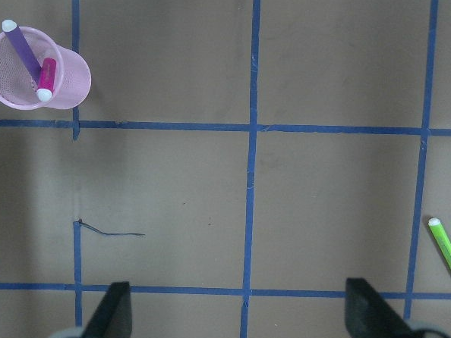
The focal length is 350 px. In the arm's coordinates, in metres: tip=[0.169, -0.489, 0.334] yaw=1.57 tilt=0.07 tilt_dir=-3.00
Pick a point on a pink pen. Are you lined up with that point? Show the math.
Pink pen: at (48, 70)
Spot straight below the gripper: (221, 191)
Error right in the picture ≈ -0.197 m
Error up in the picture ≈ 0.156 m
Picture right, in the arm's axes = (cos(yaw), sin(yaw)) = (cos(1.57), sin(1.57)) = (0.001, 1.000)
Picture up, in the arm's axes = (-sin(yaw), cos(yaw)) = (-1.000, 0.001)
Move = error right × picture right + error up × picture up = -0.197 × (0.001, 1.000) + 0.156 × (-1.000, 0.001) = (-0.156, -0.197) m
Target = tip + move = (0.169, -0.489) + (-0.156, -0.197) = (0.013, -0.686) m
Length of the move = √((-0.156)² + (-0.197)²) = 0.251 m
Lined up (within 0.02 m)? 0.251 ≥ 0.02, so no
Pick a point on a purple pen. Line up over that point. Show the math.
Purple pen: at (11, 29)
Spot straight below the gripper: (221, 191)
Error right in the picture ≈ -0.214 m
Error up in the picture ≈ 0.189 m
Picture right, in the arm's axes = (cos(yaw), sin(yaw)) = (cos(1.57), sin(1.57)) = (0.001, 1.000)
Picture up, in the arm's axes = (-sin(yaw), cos(yaw)) = (-1.000, 0.001)
Move = error right × picture right + error up × picture up = -0.214 × (0.001, 1.000) + 0.189 × (-1.000, 0.001) = (-0.189, -0.214) m
Target = tip + move = (0.169, -0.489) + (-0.189, -0.214) = (-0.020, -0.703) m
Length of the move = √((-0.189)² + (-0.214)²) = 0.286 m
Lined up to begin with (within 0.02 m)? 0.286 ≥ 0.02, so no
